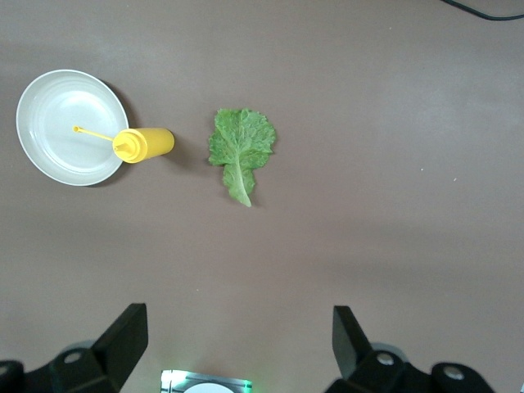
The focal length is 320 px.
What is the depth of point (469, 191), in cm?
58.5
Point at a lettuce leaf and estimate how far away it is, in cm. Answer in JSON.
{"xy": [242, 138], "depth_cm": 56.0}
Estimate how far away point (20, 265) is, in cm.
63.4
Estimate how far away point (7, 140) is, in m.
0.58
